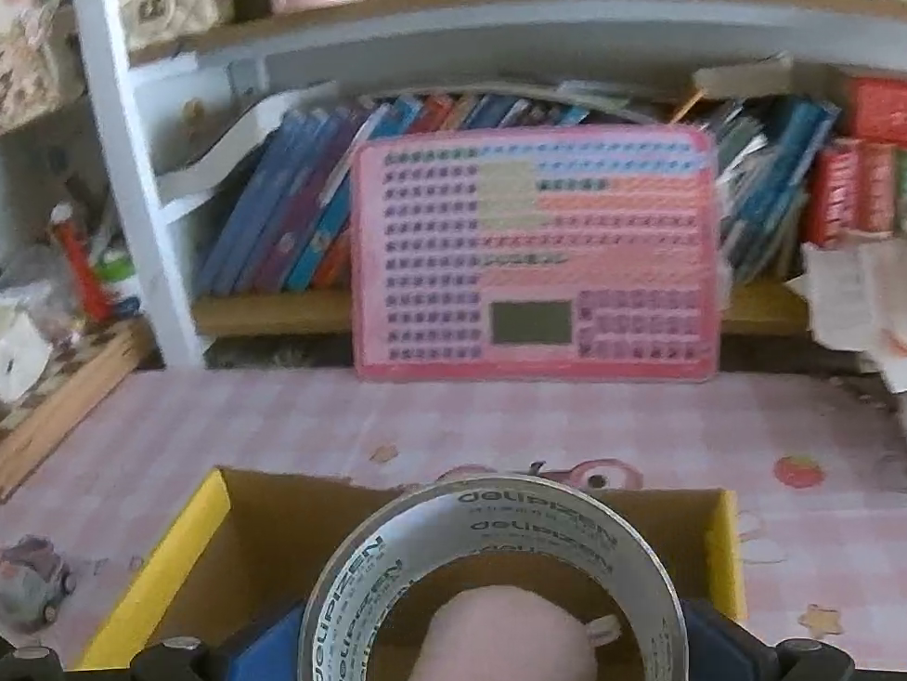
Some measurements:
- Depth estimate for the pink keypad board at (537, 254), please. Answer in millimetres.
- Close to 573 millimetres.
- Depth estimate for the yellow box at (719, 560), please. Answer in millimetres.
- Close to 256 millimetres.
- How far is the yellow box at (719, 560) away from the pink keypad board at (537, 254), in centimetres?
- My estimate is 38.1 centimetres.
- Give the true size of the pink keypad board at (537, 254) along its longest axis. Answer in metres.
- 0.323 metres.
